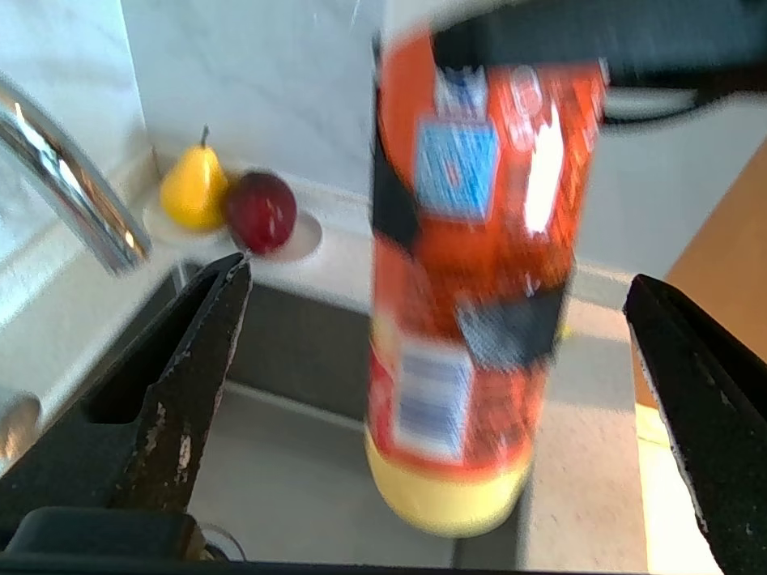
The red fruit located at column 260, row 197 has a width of 2.8 in.
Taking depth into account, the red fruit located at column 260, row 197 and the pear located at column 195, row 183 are 2.8 in apart.
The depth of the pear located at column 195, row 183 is 21.2 in.
